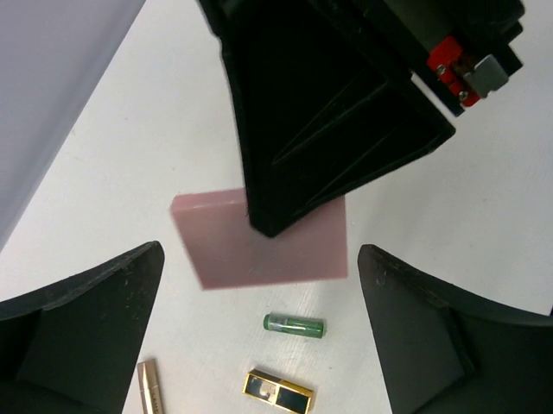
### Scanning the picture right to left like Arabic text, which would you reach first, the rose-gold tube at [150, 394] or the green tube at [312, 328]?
the green tube

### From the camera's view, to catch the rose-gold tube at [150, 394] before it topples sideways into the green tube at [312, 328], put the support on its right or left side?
right

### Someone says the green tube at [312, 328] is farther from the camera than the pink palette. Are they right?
yes

